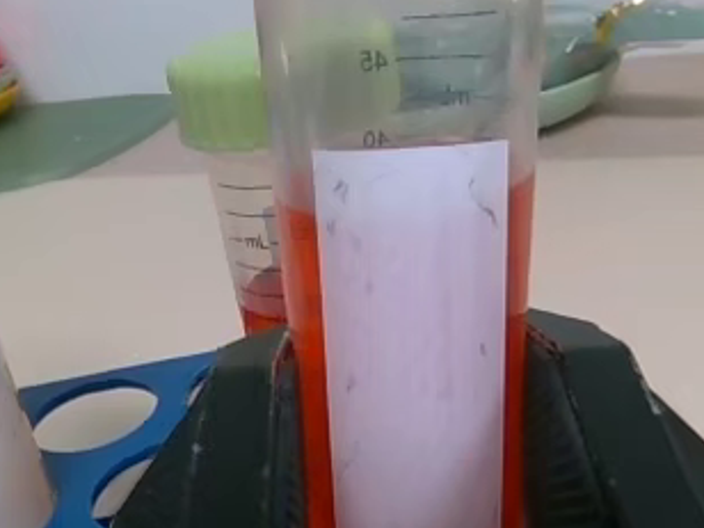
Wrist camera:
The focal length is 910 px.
<question>Guess how far the spot at pixel (675,524) is from the lens.
(A) 14 centimeters
(B) 30 centimeters
(C) 3 centimeters
(D) 7 centimeters</question>
<answer>(D)</answer>
<question>Guess how far the spot at pixel (296,161) is from the lens.
(A) 15 centimeters
(B) 5 centimeters
(C) 9 centimeters
(D) 3 centimeters</question>
<answer>(C)</answer>
<question>Guess how far the spot at pixel (62,99) is from the lens.
(A) 74 centimeters
(B) 35 centimeters</question>
<answer>(A)</answer>
<question>Guess how far the spot at pixel (85,469) is from the lens.
(A) 16 centimeters
(B) 59 centimeters
(C) 31 centimeters
(D) 8 centimeters</question>
<answer>(A)</answer>
<question>Guess how far the spot at pixel (531,35) is from the lens.
(A) 18 centimeters
(B) 9 centimeters</question>
<answer>(B)</answer>
<question>Guess how far the spot at pixel (504,1) is from the lens.
(A) 8 centimeters
(B) 5 centimeters</question>
<answer>(A)</answer>
<question>Distance of the spot at pixel (273,481) from the lens?
(A) 10 centimeters
(B) 5 centimeters
(C) 7 centimeters</question>
<answer>(C)</answer>
